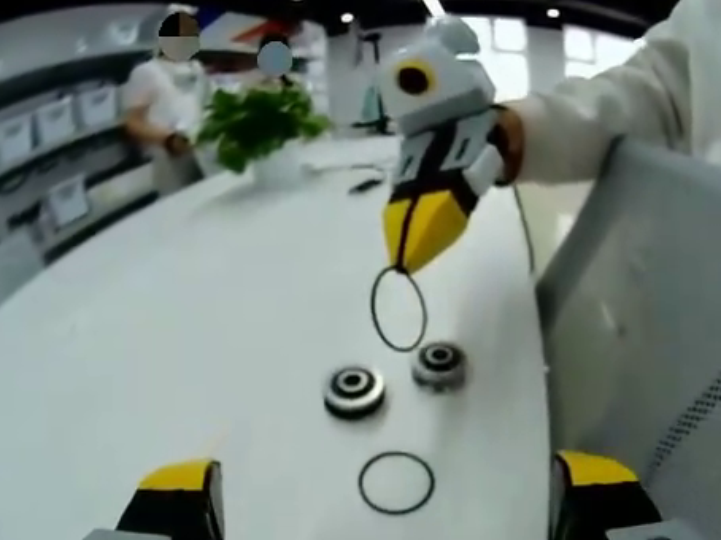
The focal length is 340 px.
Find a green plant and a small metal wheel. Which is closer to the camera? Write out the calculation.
Green plant: at (250, 123), depth ≈ 69.9 cm
Small metal wheel: at (354, 391), depth ≈ 21.7 cm
Depths: 21.7 < 69.9
Closer to the camera: small metal wheel
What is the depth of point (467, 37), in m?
0.18
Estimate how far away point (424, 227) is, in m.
0.17
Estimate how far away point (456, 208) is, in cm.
17.9
